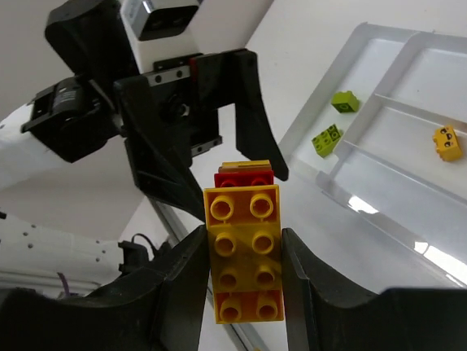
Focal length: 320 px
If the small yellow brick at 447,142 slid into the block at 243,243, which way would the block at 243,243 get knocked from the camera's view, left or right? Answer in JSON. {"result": "left"}
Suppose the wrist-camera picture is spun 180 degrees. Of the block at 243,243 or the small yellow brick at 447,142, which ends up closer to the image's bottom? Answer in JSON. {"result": "the small yellow brick"}
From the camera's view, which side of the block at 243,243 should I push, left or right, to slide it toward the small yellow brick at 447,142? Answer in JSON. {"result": "left"}
